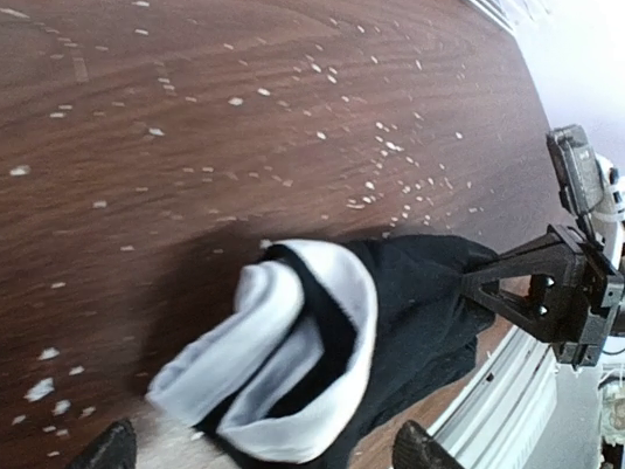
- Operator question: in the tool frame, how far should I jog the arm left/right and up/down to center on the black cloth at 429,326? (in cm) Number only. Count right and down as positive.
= 9.3, 4.5
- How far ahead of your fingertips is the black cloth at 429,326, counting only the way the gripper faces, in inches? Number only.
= 4.2
